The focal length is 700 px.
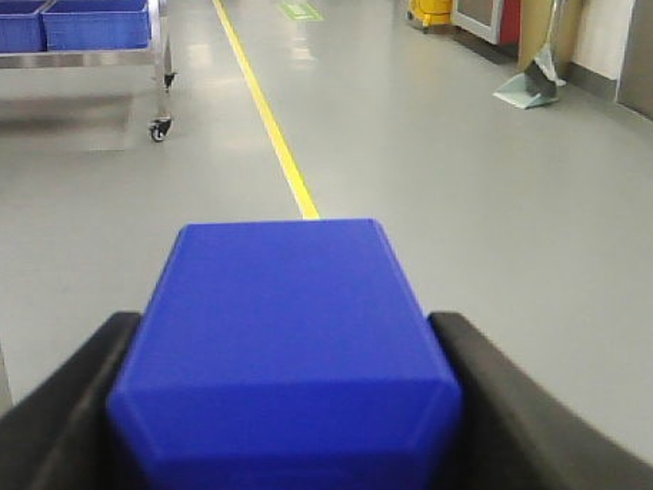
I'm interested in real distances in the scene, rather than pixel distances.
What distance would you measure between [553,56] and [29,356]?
114.10 inches

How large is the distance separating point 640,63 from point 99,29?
7.840 feet

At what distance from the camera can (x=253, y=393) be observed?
8.8cm

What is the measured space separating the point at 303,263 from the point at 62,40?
2.976 meters

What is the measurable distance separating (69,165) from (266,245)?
2.753 m

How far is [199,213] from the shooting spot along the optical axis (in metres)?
2.347

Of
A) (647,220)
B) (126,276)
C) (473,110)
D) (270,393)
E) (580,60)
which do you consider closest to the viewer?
(270,393)

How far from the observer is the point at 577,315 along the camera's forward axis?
6.256ft

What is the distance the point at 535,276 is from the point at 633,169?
983 mm

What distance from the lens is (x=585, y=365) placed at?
1.733 m

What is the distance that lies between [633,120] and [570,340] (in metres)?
1.806

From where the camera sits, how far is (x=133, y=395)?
0.291ft

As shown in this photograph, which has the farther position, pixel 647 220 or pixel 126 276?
pixel 647 220

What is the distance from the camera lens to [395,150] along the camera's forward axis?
9.442 ft

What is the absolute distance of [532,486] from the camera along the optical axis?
76 millimetres

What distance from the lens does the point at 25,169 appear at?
264.2cm

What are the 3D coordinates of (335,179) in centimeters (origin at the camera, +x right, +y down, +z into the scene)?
(3.3, -24.4, 262.5)

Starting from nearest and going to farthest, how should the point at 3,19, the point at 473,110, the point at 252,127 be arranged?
the point at 3,19, the point at 252,127, the point at 473,110

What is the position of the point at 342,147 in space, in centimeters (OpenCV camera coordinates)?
(6.7, -40.1, 290.0)

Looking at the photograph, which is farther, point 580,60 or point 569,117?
point 580,60

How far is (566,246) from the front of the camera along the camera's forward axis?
87.62 inches

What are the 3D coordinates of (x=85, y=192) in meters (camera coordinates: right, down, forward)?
(-0.860, -0.187, 2.480)

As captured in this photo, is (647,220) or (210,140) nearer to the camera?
(647,220)
